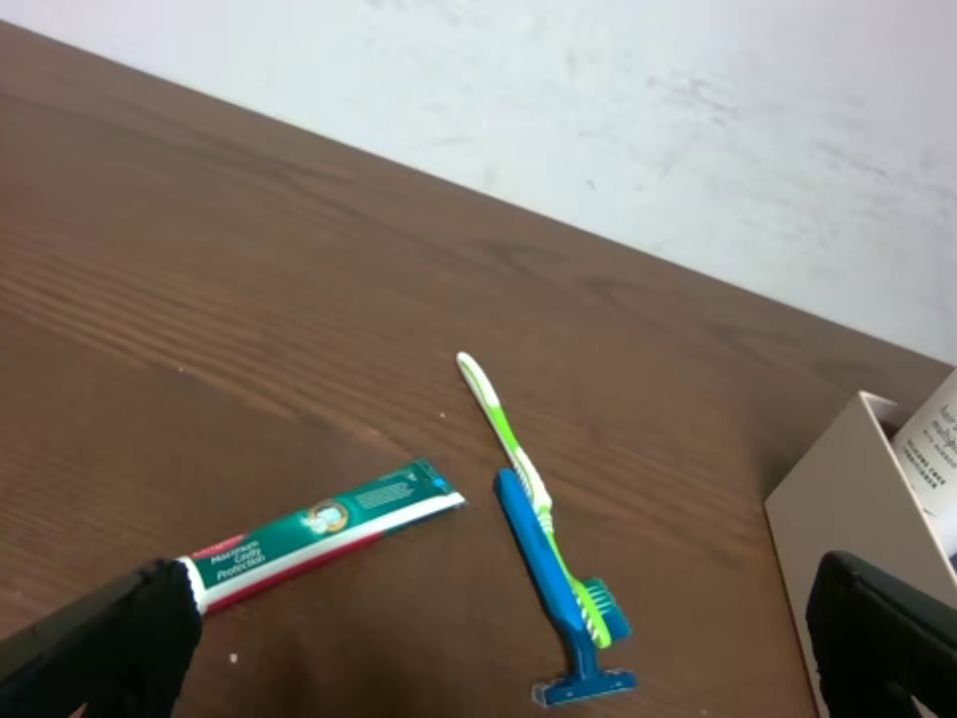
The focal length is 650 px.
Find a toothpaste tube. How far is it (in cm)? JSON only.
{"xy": [276, 551], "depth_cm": 24.1}
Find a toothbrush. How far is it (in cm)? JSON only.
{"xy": [605, 619], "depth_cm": 27.3}
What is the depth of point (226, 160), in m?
0.502
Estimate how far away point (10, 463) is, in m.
0.256
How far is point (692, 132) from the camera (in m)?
0.543
